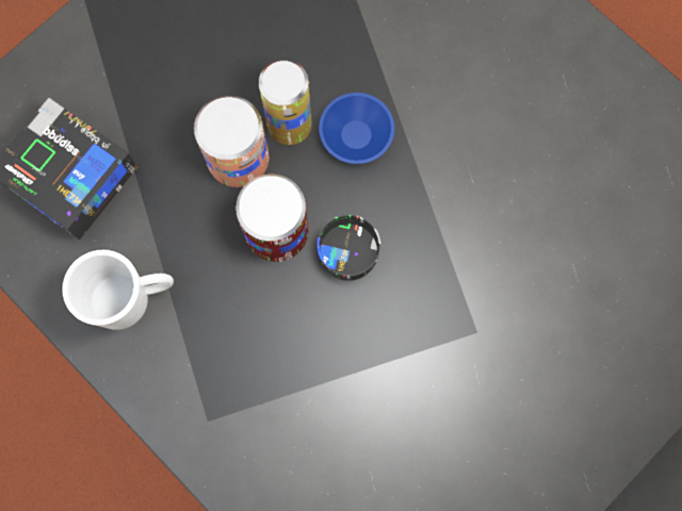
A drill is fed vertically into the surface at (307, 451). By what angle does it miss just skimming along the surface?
around 90°

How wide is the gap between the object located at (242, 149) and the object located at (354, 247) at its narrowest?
around 4.0in

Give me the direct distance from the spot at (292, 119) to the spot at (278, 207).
around 4.4in

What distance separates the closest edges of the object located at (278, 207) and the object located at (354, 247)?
around 0.6in

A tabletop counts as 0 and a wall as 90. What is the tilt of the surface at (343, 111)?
around 44°

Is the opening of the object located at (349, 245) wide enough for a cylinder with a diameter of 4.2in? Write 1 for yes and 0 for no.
0

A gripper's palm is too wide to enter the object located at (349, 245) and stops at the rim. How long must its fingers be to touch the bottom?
around 1.3in

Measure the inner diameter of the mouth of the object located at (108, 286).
around 2.8in

